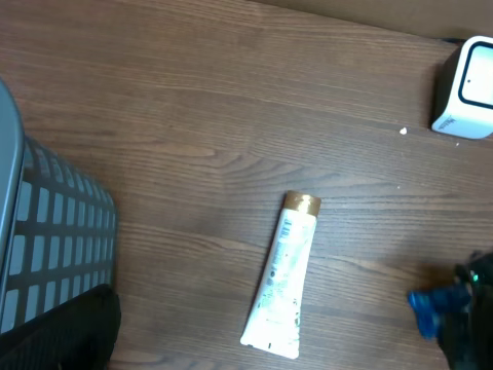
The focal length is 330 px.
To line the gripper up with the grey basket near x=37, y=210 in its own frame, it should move 0.183 meters to the left and 0.049 meters down.
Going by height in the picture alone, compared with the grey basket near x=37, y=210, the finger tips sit lower.
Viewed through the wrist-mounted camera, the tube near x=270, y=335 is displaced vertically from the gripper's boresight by 0.293 meters down.
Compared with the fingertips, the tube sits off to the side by 0.024 meters to the left.
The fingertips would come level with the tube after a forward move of 0.233 meters.
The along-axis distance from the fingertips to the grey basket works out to 0.138 meters.
